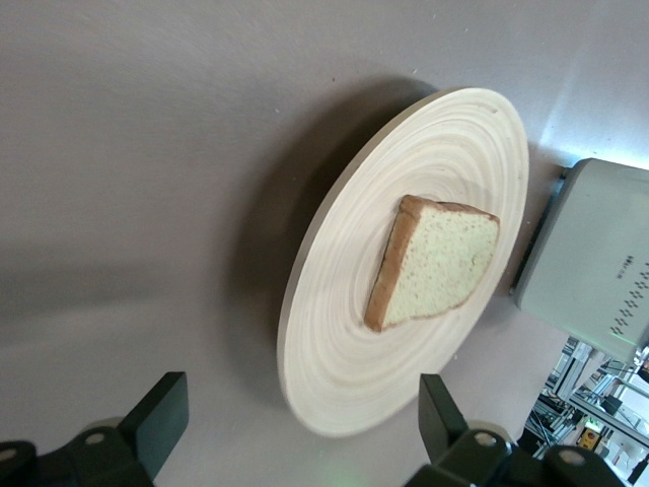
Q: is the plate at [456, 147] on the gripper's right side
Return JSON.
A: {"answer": true}
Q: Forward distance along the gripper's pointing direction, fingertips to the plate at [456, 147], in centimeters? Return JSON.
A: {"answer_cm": 14.9}
